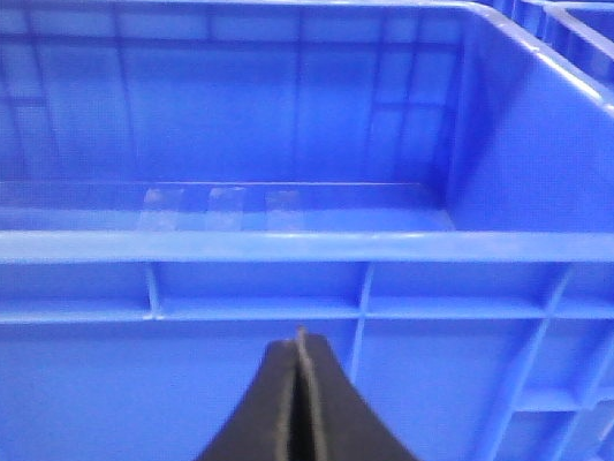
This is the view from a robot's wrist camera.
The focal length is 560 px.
**Question:** offset fingertips→the empty blue box at pixel column 267, row 247, gripper frame, all three axes
(in centimetres)
**Answer:** 1 centimetre to the left / 1 centimetre up / 6 centimetres forward

